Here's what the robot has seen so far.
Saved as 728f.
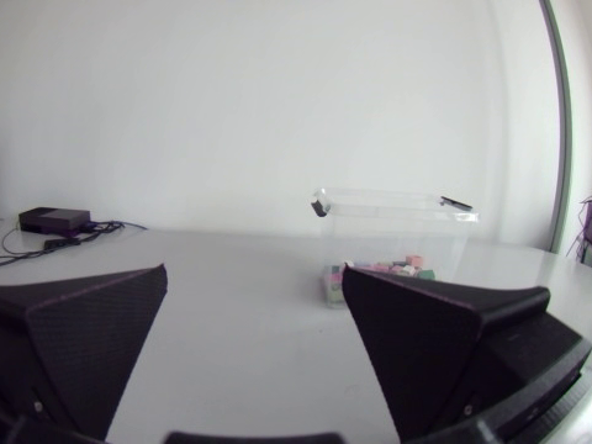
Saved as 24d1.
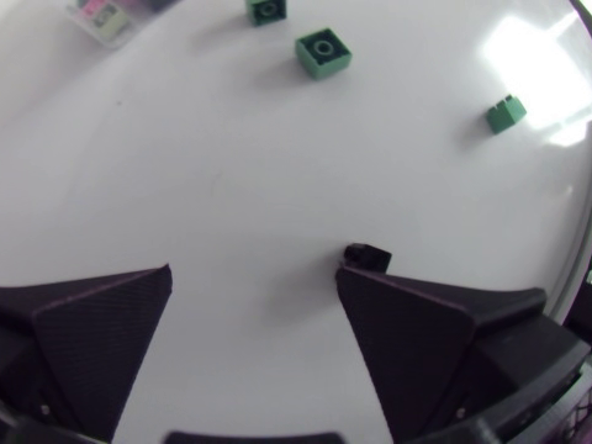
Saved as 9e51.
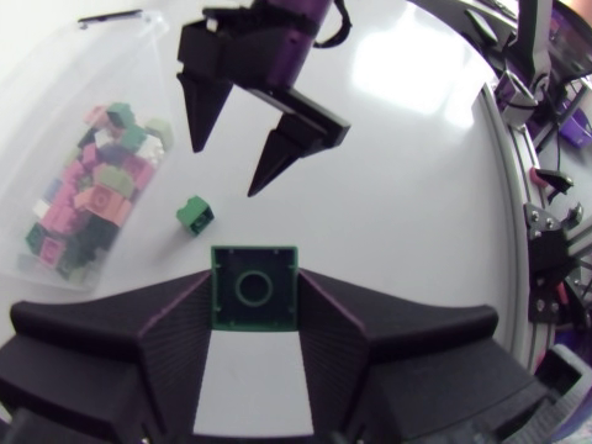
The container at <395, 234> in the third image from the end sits 411 mm from the camera.
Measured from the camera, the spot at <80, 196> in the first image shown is 714 mm away.
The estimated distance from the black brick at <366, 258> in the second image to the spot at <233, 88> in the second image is 157 mm.
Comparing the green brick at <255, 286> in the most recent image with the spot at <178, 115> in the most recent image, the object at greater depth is the spot at <178, 115> in the most recent image.
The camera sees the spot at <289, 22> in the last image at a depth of 156 mm.
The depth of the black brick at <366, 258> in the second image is 169 mm.
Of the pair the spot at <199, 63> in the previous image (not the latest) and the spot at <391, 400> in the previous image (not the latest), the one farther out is the spot at <199, 63> in the previous image (not the latest).
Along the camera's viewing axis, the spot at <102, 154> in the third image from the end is 693 mm out.
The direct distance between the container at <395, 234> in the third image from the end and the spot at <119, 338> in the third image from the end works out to 401 mm.
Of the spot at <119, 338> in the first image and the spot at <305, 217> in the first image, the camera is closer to the spot at <119, 338> in the first image.
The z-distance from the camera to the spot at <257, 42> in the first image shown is 672 mm.
